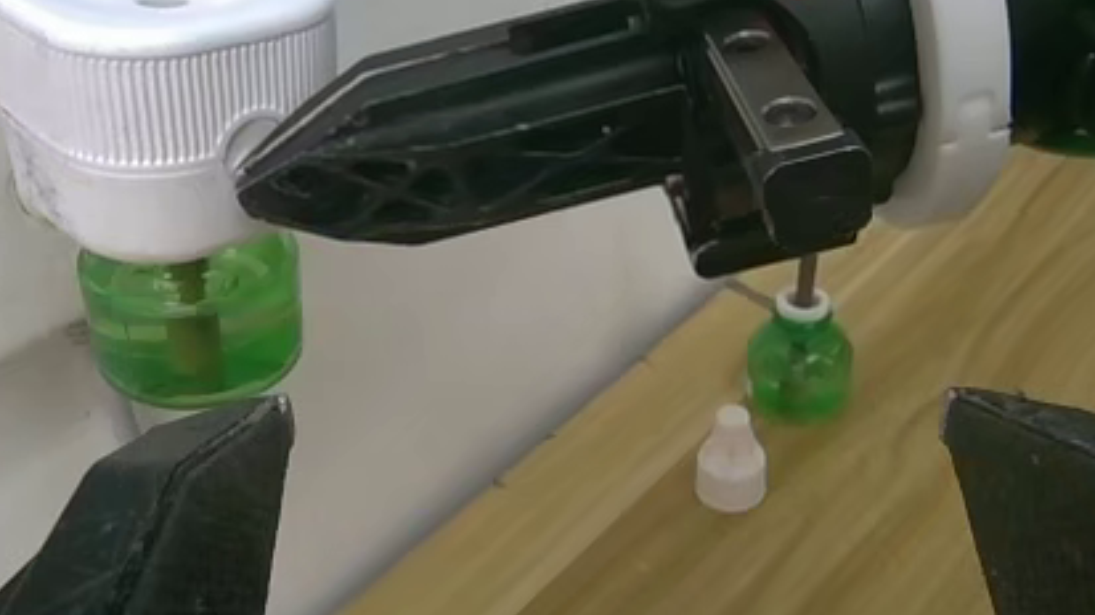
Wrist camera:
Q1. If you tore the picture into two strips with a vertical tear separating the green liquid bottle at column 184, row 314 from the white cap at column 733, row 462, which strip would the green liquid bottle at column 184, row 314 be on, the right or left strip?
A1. Left.

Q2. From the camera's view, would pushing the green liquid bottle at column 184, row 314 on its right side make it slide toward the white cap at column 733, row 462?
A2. No.

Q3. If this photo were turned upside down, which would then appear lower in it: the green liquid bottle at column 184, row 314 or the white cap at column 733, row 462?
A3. The green liquid bottle.

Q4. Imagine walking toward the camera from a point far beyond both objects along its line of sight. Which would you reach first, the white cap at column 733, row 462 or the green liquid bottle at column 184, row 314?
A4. The white cap.

